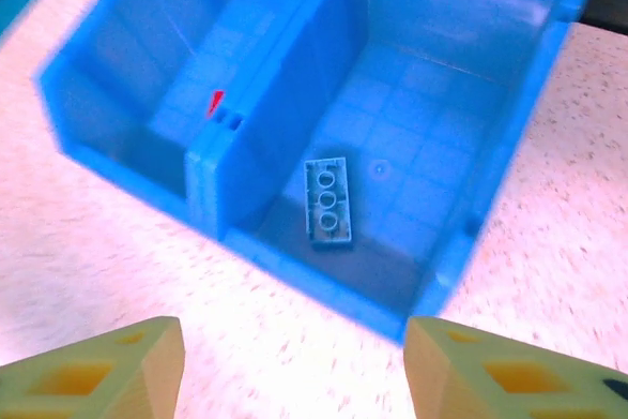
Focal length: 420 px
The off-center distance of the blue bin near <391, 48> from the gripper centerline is 3 inches to the right.
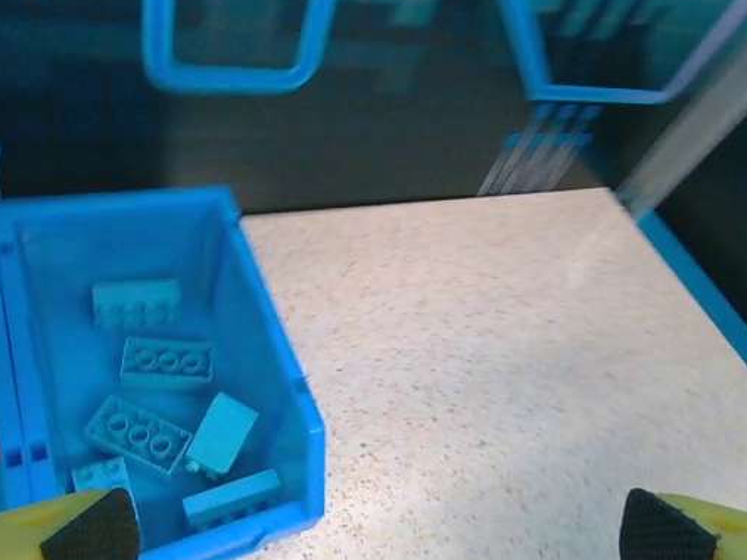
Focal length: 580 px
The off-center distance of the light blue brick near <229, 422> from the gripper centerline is 4 inches to the left.
